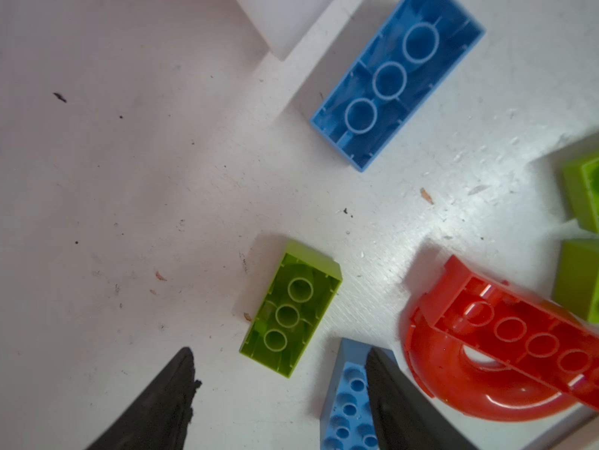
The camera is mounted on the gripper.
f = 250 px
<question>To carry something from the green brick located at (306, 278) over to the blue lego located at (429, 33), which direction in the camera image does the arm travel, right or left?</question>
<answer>right</answer>
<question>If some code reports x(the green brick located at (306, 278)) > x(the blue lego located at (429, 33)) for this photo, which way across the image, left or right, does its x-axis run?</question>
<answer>left</answer>
